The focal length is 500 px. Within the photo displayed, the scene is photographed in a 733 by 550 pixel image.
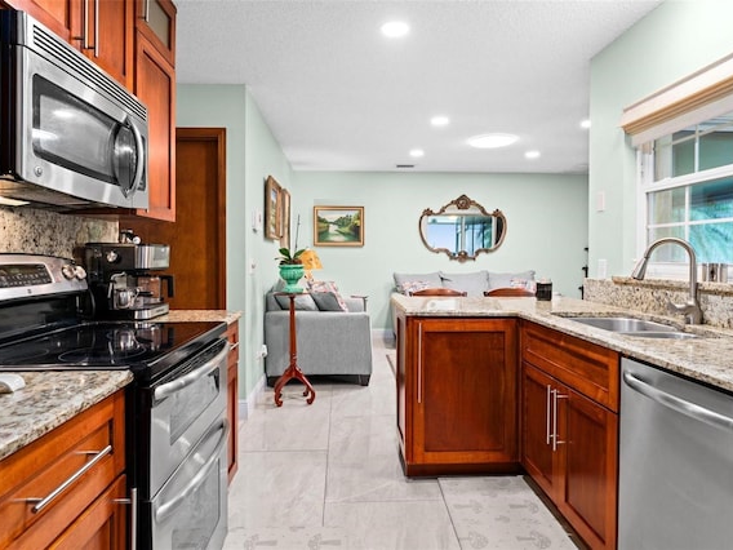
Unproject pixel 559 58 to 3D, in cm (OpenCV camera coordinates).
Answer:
(126, -142, 329)

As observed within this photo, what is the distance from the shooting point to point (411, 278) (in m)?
7.36

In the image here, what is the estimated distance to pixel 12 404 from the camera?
3.05 ft

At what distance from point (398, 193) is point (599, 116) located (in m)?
4.55

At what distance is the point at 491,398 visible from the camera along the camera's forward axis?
2.56 m

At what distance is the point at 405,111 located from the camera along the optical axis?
4489 mm

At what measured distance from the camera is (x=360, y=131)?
5.16m

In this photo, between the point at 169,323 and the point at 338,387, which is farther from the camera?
the point at 338,387

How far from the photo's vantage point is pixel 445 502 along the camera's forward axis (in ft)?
7.74

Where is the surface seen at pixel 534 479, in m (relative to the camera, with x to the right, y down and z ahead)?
(0.80, 0.97, 2.37)

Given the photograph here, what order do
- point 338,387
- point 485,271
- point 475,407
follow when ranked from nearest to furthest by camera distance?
point 475,407 < point 338,387 < point 485,271

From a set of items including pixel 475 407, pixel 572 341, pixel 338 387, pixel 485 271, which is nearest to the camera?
pixel 572 341

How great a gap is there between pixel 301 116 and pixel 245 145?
41.2 inches

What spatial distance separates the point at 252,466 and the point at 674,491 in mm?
2122

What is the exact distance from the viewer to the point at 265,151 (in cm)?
473

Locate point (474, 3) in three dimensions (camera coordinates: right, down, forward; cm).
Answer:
(56, -140, 259)

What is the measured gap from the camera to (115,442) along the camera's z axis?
3.84 ft

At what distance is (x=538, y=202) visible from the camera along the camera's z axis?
25.5 ft

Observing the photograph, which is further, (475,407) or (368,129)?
(368,129)

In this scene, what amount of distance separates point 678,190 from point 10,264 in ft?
9.91

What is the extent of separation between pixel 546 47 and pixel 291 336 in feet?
9.07

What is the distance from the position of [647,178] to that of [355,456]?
2.32m

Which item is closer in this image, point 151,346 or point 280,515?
point 151,346
